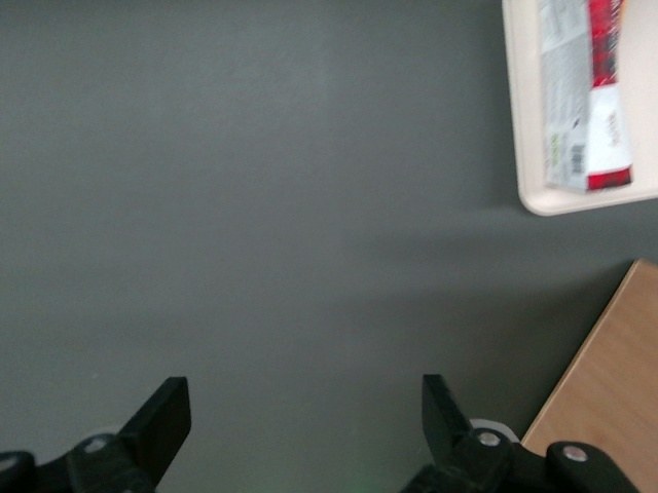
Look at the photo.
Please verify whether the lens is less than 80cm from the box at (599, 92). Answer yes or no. Yes.
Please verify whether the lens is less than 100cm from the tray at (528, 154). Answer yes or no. Yes.
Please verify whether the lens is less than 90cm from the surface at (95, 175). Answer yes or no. Yes.
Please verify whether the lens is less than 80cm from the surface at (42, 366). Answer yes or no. Yes.
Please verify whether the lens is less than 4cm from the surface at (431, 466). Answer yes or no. No.
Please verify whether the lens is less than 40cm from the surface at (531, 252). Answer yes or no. No.
